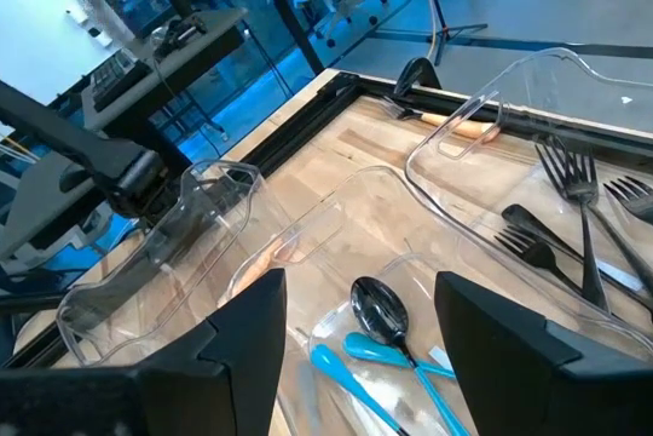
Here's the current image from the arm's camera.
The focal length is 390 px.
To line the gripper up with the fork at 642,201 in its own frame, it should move 23.5 cm to the right and 4.1 cm down.
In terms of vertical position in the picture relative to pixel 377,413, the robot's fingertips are further up.
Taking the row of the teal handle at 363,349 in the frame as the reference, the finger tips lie above it.
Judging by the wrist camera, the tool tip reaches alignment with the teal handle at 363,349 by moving down.
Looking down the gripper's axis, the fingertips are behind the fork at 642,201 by 19.9 cm.
